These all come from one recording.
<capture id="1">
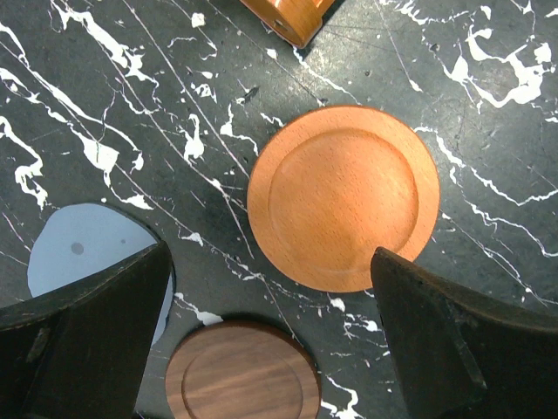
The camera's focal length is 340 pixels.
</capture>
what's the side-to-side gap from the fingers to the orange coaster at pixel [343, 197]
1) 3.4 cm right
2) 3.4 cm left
1
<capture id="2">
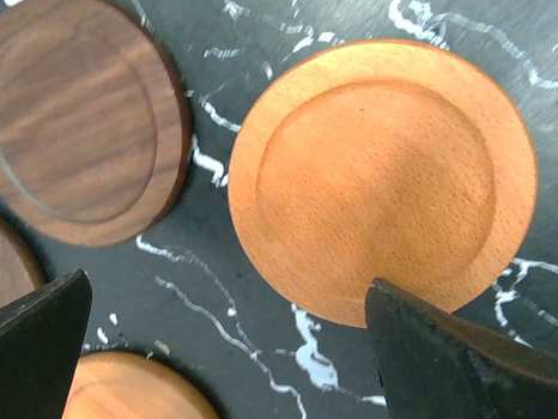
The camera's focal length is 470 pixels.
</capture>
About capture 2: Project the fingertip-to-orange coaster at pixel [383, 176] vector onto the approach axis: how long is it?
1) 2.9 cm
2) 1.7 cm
2
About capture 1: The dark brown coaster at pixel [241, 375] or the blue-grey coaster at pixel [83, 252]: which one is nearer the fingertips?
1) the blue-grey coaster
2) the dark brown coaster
2
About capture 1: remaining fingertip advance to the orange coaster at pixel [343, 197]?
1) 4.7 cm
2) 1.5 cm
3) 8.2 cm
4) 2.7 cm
4
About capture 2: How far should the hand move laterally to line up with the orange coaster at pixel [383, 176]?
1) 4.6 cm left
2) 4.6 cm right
2
